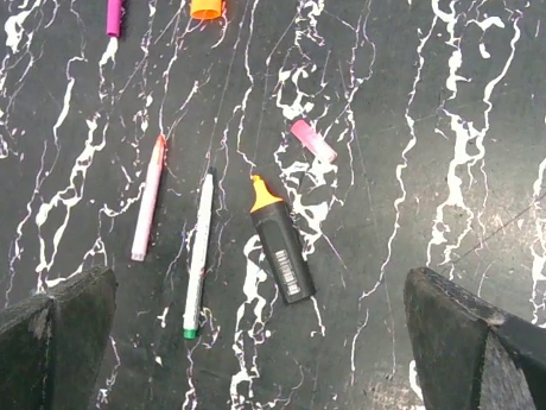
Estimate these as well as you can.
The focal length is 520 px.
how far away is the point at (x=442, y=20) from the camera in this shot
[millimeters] Roughly 368 mm
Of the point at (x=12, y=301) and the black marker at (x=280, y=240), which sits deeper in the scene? The point at (x=12, y=301)
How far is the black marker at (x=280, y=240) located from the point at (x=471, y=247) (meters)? Roughly 0.133 m
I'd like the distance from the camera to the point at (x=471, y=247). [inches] Roughly 13.4 in
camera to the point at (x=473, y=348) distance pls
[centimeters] Roughly 9.4 cm
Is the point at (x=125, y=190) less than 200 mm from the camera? No
